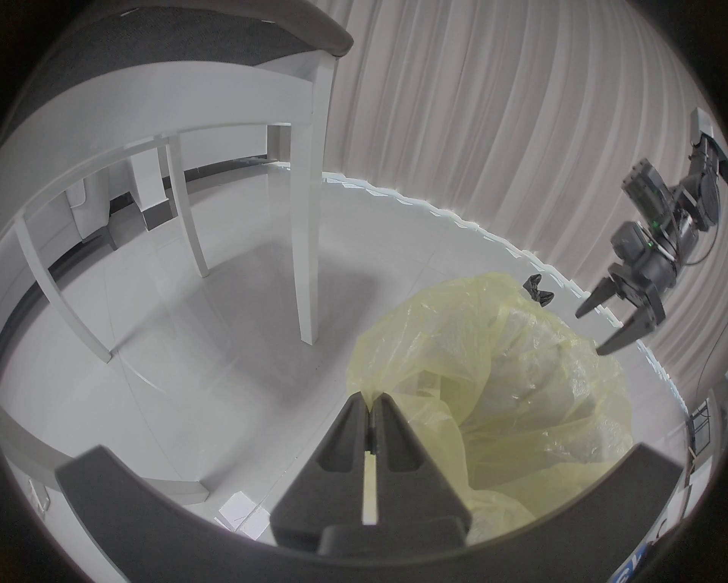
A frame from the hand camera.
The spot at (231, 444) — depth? 215 millimeters
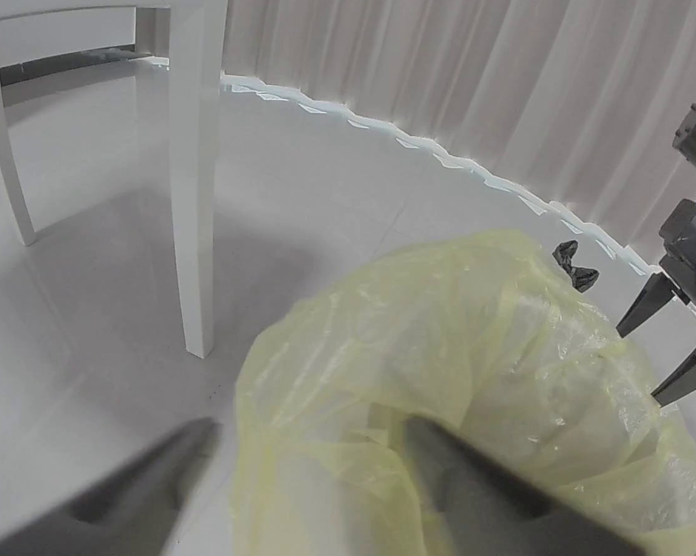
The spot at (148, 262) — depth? 436 millimeters
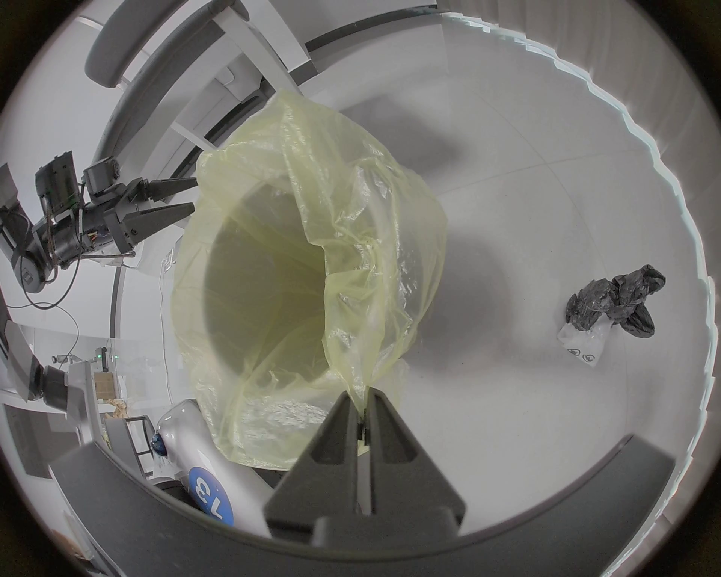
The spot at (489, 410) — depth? 264 millimeters
